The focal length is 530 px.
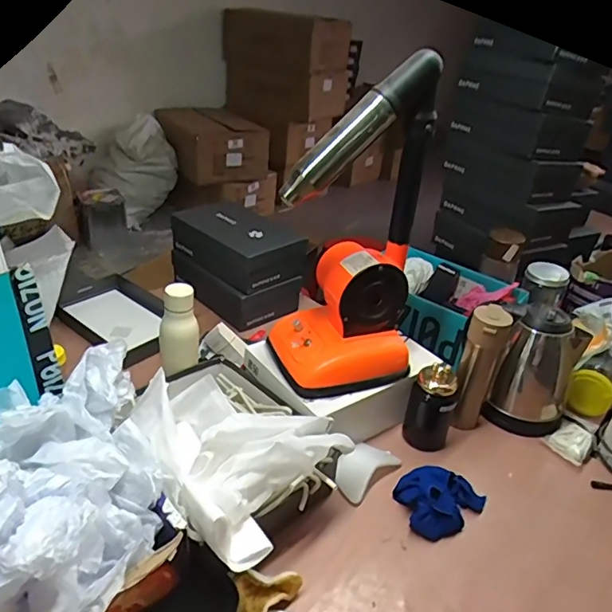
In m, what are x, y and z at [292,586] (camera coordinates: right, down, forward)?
(-0.018, 0.360, 0.680)

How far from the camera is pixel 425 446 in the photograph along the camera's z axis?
36.87 inches

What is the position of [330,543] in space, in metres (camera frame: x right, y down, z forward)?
(0.035, 0.341, 0.763)

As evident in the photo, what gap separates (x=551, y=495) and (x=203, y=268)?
2.729 ft

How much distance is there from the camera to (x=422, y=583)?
71.9 centimetres

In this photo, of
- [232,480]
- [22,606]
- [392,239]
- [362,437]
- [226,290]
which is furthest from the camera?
[226,290]

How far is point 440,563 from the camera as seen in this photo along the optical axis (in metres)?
0.748

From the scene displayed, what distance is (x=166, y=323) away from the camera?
2.917 ft

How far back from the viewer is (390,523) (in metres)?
0.802

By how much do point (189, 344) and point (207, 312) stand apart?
35.1 centimetres

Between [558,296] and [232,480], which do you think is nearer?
[232,480]

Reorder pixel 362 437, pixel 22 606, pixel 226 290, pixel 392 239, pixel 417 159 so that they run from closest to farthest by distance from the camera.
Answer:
pixel 22 606 < pixel 417 159 < pixel 392 239 < pixel 362 437 < pixel 226 290

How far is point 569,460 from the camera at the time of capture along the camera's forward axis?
0.925 meters

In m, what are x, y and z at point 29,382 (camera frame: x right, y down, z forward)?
(-0.361, 0.099, 0.693)

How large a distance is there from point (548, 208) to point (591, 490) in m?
0.698

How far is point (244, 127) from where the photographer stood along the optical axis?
9.225 ft

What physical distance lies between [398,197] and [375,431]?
0.418 meters

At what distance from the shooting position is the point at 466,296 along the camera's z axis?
4.075 feet

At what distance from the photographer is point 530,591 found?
725 millimetres

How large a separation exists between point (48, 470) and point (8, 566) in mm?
128

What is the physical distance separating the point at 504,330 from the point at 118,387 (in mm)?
616

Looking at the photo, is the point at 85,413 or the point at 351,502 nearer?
the point at 85,413

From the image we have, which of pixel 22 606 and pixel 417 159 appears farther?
pixel 417 159
